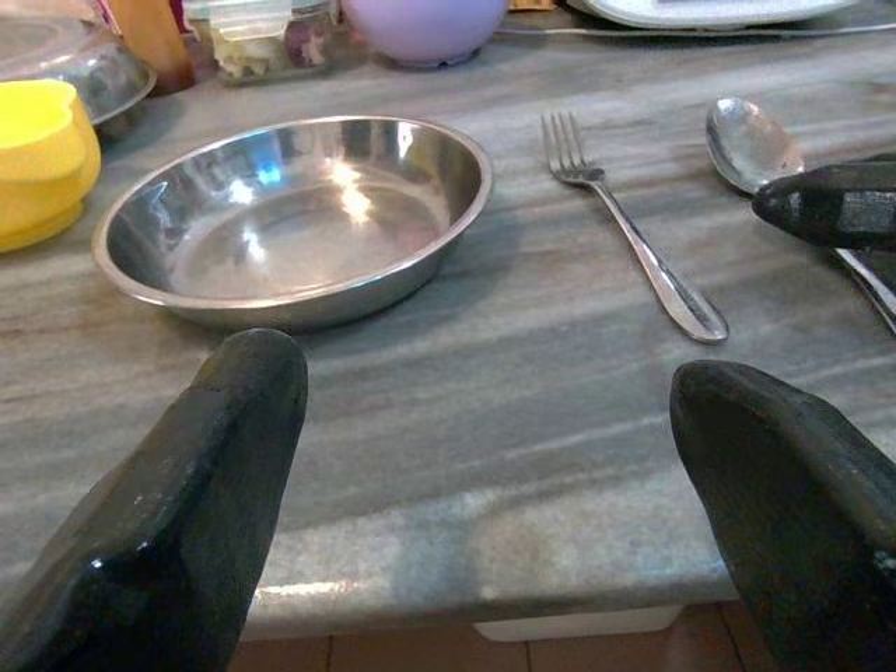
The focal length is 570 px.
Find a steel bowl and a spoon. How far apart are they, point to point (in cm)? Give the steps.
Steel bowl: pixel (300, 224), depth ≈ 27.2 cm
Spoon: pixel (753, 153), depth ≈ 26.4 cm
Difference across the image ≈ 21.6 cm
Depth difference = 27.2 - 26.4 = 0.8 cm
Distance = √(difference across the image² + depth difference²) = √(21.6² + 0.8²) = 21.6 cm
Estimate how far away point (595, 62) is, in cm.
43.7
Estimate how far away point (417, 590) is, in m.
0.142
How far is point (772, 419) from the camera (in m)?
0.075
